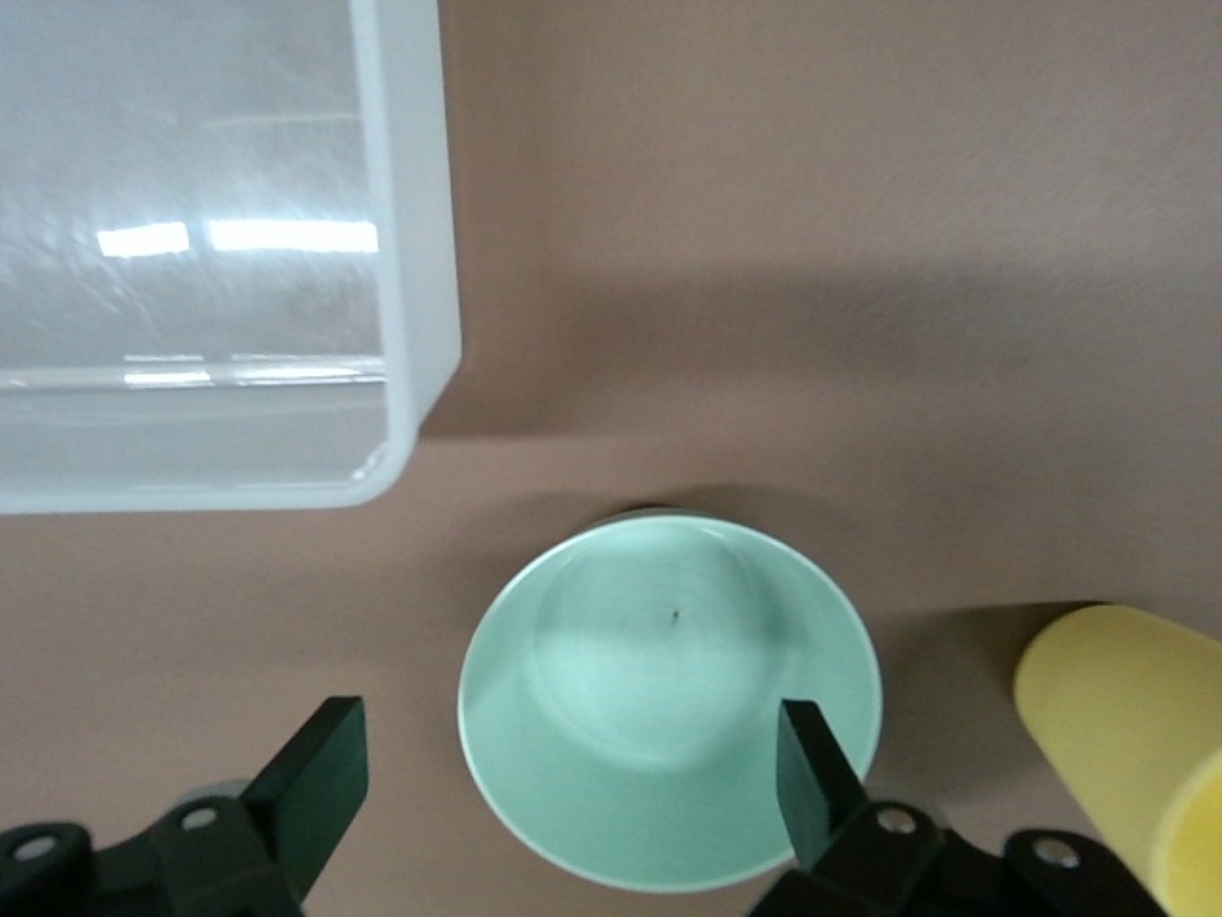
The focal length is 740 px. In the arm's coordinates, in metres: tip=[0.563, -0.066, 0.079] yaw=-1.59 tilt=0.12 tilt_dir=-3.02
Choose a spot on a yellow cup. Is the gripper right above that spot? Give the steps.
Yellow cup: at (1117, 686)
Spot straight below the gripper: (581, 605)
Offset right in the picture ≈ 0.155 m
Offset up in the picture ≈ -0.015 m
Picture right, in the arm's axes = (cos(yaw), sin(yaw)) = (cos(-1.59), sin(-1.59)) = (-0.019, -1.000)
Picture up, in the arm's axes = (-sin(yaw), cos(yaw)) = (1.000, -0.019)
Move = offset right × picture right + offset up × picture up = 0.155 × (-0.019, -1.000) + (-0.015) × (1.000, -0.019) = (-0.018, -0.155) m
New position = tip + move = (0.563, -0.066) + (-0.018, -0.155) = (0.545, -0.221) m
Length of the move = √((-0.018)² + (-0.155)²) = 0.156 m
Lined up (within 0.02 m)? 0.156 ≥ 0.02, so no
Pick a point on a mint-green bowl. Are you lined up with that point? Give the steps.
Mint-green bowl: at (631, 669)
Spot straight below the gripper: (581, 605)
Offset right in the picture ≈ 0.015 m
Offset up in the picture ≈ -0.025 m
Picture right, in the arm's axes = (cos(yaw), sin(yaw)) = (cos(-1.59), sin(-1.59)) = (-0.019, -1.000)
Picture up, in the arm's axes = (-sin(yaw), cos(yaw)) = (1.000, -0.019)
Move = offset right × picture right + offset up × picture up = 0.015 × (-0.019, -1.000) + (-0.025) × (1.000, -0.019) = (-0.025, -0.015) m
New position = tip + move = (0.563, -0.066) + (-0.025, -0.015) = (0.538, -0.081) m
Length of the move = √((-0.025)² + (-0.015)²) = 0.029 m
Lined up (within 0.02 m)? 0.029 ≥ 0.02, so no
